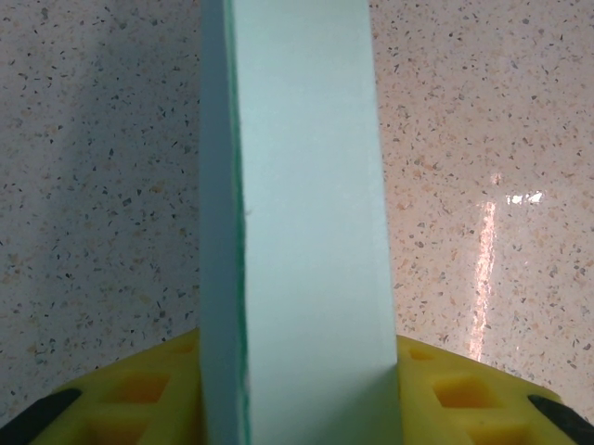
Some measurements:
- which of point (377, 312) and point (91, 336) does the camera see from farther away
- point (91, 336)
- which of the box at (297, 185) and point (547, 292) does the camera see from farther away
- point (547, 292)
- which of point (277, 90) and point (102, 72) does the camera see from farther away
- point (102, 72)
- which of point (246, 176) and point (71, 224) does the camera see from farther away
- point (71, 224)
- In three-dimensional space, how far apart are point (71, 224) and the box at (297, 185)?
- roughly 15.9 centimeters
